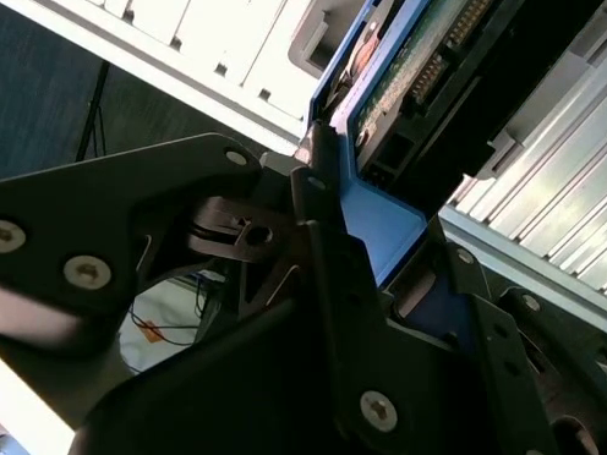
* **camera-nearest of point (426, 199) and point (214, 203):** Point (214, 203)
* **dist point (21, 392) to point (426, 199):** 10 cm
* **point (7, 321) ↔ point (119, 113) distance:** 130 cm
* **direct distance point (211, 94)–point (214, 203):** 32 cm
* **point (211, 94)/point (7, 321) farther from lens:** Point (211, 94)
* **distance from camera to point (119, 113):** 125 cm
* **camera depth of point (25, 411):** 7 cm
